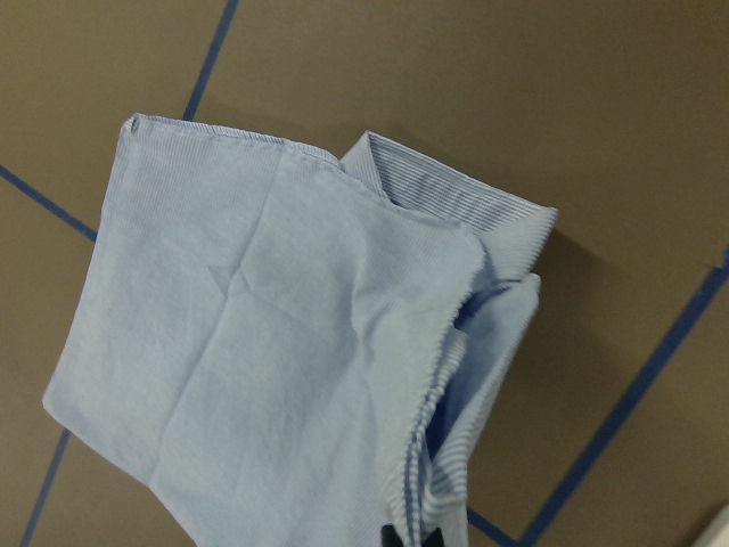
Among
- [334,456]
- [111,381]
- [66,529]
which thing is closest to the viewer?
[334,456]

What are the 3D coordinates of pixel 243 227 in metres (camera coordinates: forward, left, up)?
(0.421, 0.098, 0.035)

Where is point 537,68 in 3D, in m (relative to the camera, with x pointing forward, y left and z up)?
(0.339, -0.110, 0.131)

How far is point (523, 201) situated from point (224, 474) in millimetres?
333

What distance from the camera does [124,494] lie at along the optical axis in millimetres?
502

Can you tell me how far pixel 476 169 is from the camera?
35.9 centimetres

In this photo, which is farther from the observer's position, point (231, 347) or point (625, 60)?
point (231, 347)

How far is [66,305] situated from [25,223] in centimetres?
9.4

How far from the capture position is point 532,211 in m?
0.33

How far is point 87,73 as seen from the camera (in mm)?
468

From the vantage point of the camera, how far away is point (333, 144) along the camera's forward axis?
394mm

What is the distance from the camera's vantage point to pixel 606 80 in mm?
326

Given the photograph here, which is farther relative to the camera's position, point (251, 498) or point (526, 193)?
point (251, 498)

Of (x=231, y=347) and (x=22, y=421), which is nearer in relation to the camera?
(x=231, y=347)

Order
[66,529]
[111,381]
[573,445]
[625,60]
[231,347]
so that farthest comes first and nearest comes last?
[66,529] > [111,381] > [231,347] > [573,445] > [625,60]

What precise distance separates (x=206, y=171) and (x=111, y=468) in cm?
30.4

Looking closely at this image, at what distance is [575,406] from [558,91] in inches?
8.07

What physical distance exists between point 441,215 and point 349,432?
6.76 inches

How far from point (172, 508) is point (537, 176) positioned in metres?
0.42

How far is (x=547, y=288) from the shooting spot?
0.35 metres

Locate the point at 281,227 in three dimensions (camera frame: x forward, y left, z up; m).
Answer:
(0.405, 0.065, 0.034)

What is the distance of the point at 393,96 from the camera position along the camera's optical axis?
375 millimetres

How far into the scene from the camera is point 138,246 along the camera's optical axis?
0.46 m
